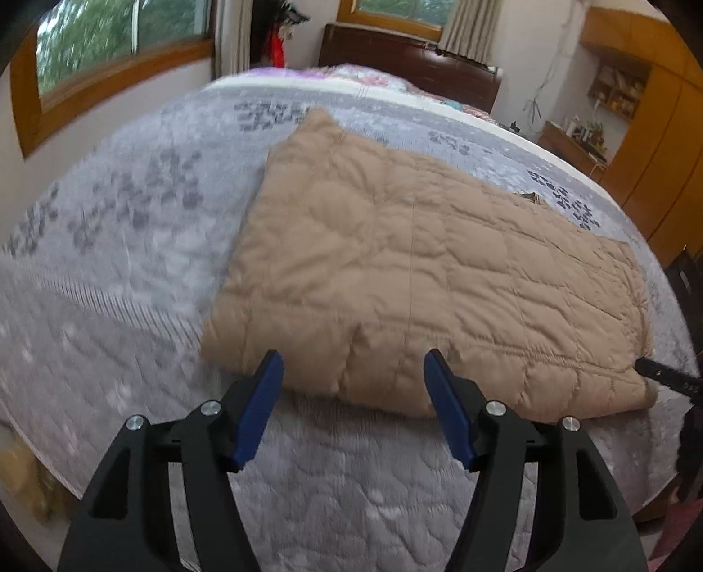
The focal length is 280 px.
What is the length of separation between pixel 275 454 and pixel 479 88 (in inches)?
121.15

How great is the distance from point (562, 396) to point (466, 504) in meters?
0.10

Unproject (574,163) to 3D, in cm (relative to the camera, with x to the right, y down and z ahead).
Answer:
(205.9, -113.7, 171.3)

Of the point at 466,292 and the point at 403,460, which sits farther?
the point at 466,292

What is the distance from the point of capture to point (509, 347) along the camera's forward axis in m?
0.15

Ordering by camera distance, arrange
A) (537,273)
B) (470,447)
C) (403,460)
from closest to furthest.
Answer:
1. (470,447)
2. (403,460)
3. (537,273)

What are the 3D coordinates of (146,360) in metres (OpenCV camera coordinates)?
(-0.135, 0.048, 0.139)

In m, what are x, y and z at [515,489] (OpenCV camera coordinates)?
(0.037, 0.046, 0.041)

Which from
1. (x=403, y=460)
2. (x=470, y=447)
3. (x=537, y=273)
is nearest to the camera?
(x=470, y=447)

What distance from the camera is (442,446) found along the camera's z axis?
0.14 meters

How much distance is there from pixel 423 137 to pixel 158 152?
1.418 feet

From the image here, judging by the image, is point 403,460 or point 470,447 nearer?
point 470,447

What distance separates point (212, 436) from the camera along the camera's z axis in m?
0.06

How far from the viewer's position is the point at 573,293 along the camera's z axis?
7.70 inches

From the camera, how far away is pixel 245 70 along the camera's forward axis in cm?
142.1

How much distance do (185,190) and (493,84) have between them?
3.00 metres

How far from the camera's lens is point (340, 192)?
0.19 metres

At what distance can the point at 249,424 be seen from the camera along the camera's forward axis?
7.2 centimetres

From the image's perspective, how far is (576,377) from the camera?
14.3cm

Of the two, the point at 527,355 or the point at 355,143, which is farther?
the point at 355,143

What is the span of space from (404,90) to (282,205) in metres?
2.39

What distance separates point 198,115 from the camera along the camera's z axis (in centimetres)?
37.7

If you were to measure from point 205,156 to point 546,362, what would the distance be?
409mm
